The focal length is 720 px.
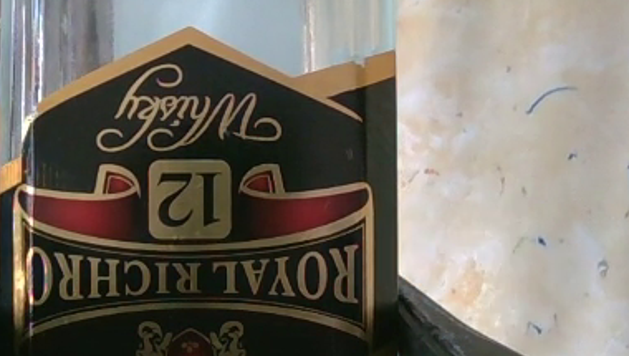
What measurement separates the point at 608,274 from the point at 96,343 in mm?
223

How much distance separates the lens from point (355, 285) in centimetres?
10.8

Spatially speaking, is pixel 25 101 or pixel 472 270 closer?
pixel 25 101

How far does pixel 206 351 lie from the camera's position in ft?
0.34

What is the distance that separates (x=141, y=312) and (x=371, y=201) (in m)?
0.04

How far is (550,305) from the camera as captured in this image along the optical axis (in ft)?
0.95

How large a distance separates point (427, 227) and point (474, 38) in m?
0.09

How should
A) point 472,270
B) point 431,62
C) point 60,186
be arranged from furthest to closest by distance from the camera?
point 431,62 → point 472,270 → point 60,186

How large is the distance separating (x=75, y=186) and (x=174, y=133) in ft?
0.05

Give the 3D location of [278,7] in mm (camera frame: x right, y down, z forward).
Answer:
(-5, -25, 103)

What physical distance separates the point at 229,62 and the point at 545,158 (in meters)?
0.23

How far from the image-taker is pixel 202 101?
102 millimetres

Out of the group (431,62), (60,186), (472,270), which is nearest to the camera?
(60,186)

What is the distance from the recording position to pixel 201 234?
10.2 cm

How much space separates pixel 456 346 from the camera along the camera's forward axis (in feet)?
0.33

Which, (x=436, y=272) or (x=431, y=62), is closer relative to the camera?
(x=436, y=272)

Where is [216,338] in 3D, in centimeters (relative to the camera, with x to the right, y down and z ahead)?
(-1.5, 2.3, 10.3)

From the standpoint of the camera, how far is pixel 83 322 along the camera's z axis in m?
0.10

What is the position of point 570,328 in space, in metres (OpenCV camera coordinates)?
(0.095, 0.057, 0.282)

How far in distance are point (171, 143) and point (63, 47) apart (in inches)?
0.83

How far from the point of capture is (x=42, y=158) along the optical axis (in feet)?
0.33

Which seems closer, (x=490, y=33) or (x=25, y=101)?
(x=25, y=101)

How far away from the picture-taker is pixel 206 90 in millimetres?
102
